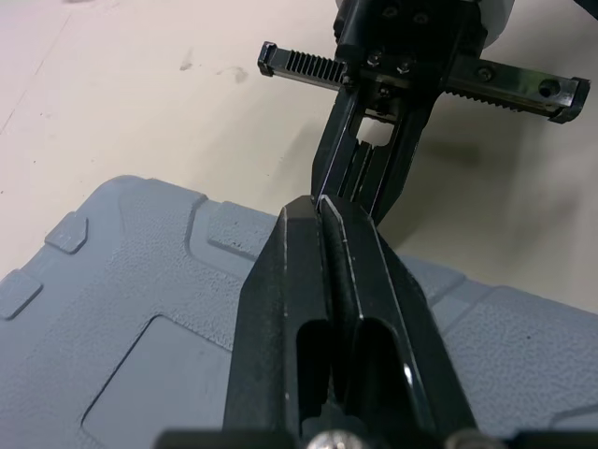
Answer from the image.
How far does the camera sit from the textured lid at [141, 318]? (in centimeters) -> Approximately 12cm
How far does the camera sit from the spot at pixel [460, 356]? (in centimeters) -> Approximately 10cm
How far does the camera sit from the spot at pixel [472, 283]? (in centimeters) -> Approximately 11cm
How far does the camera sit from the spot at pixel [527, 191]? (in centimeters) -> Approximately 14cm
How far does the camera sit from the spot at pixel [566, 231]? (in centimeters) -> Approximately 13cm
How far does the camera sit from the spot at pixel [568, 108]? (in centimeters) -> Approximately 13cm
